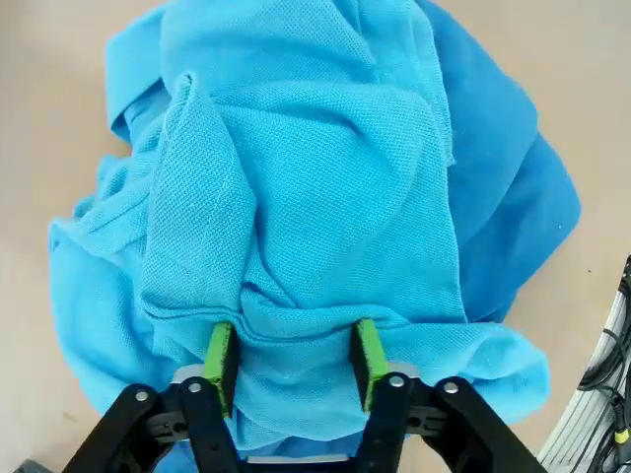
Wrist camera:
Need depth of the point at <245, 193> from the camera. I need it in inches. It's roughly 4.7in from the lens.
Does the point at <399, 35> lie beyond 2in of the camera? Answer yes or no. yes
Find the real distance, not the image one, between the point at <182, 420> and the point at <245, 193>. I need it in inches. Just about 3.0in.
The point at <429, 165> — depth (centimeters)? Depth: 12.6cm.
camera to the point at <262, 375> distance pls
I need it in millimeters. Depth: 140mm.
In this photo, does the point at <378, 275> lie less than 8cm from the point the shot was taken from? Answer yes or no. no
